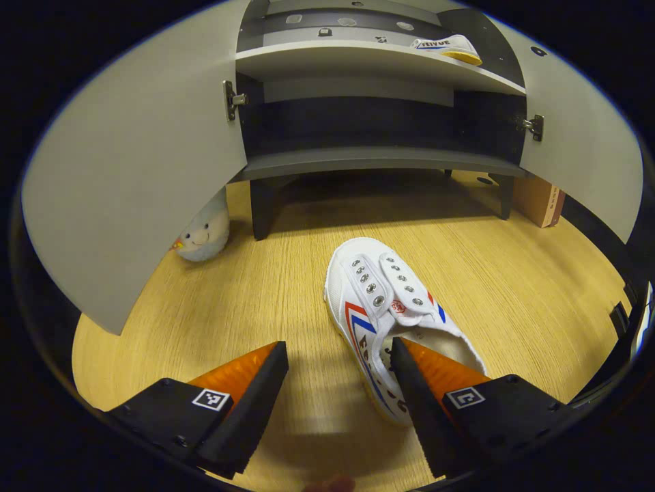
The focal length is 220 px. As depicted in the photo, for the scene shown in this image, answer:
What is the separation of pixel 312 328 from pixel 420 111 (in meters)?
0.57

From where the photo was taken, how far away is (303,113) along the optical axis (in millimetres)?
412

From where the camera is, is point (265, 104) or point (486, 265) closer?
point (486, 265)

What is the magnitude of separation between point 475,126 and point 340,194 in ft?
1.26

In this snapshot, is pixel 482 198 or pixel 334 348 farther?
pixel 482 198

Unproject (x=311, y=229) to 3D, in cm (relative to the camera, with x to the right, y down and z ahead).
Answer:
(-2.6, -2.9, 35.0)

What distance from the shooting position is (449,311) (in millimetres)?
213

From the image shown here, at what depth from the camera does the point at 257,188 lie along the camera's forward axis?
28.4 centimetres

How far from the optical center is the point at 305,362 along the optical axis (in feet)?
0.60

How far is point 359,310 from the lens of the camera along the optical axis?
0.16 metres

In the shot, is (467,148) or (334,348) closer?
(334,348)

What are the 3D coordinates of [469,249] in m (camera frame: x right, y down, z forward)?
(0.222, 0.004, 0.291)

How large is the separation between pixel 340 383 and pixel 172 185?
8.97 inches

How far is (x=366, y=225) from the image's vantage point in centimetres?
35.1

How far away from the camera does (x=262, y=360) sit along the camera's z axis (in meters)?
0.12

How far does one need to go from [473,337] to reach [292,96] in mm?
588

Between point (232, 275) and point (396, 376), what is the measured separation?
247 mm

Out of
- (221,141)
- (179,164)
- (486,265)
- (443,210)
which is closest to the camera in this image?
(179,164)

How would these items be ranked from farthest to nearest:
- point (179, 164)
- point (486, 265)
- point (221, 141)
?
point (486, 265) → point (221, 141) → point (179, 164)

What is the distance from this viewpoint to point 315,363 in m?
0.18

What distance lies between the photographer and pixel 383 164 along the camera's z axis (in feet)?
0.82

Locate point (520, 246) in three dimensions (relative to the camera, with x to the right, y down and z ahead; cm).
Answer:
(35.3, -0.2, 28.3)

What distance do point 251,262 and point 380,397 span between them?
250 mm
